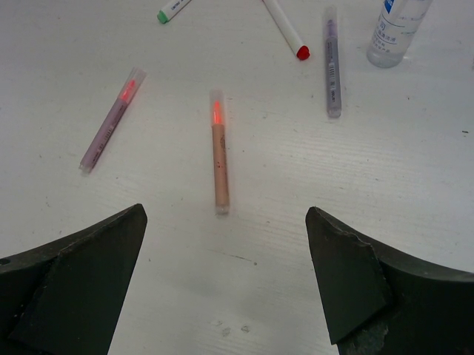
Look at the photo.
In a straight line, how far is the green cap located at (161, 18) from the fingertips? A rough figure will do. Use a full sentence.
The gap between the jaw tips and the green cap located at (161, 18) is about 276 millimeters.
Give the distance from the end effector fingertips to the orange pen located at (218, 112). A rough figure will do. Use a full sentence.
Distance from the claw tips to the orange pen located at (218, 112) is estimated at 145 millimeters.
